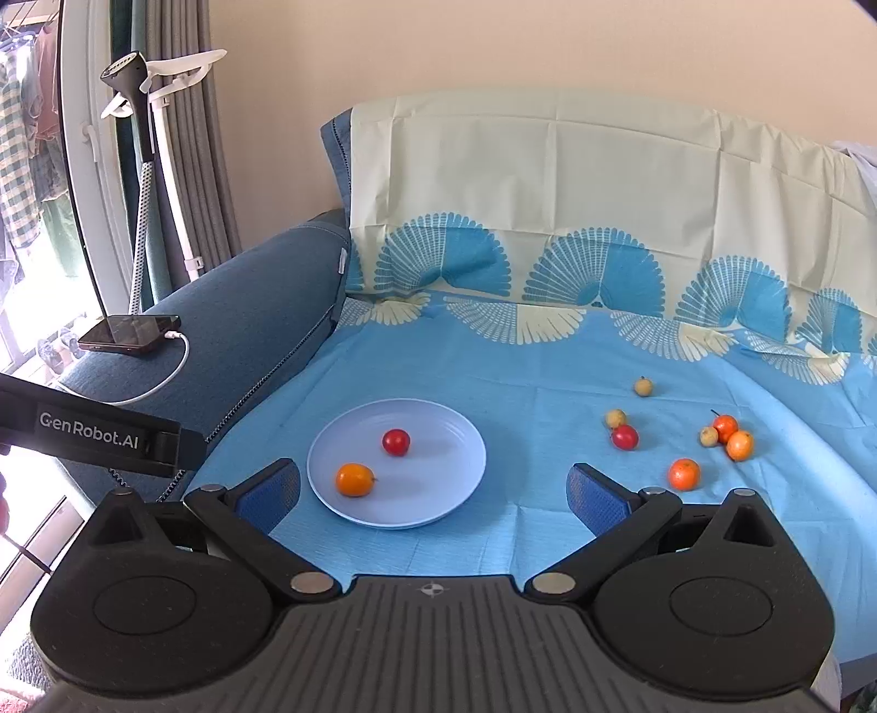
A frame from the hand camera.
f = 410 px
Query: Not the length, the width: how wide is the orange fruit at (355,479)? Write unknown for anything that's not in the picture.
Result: 4.2 cm.
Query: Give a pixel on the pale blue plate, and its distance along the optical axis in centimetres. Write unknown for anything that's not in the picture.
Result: (450,439), 48.1 cm
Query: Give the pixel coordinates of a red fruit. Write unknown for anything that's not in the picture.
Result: (396,442)
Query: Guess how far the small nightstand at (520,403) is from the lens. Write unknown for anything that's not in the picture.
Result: unknown
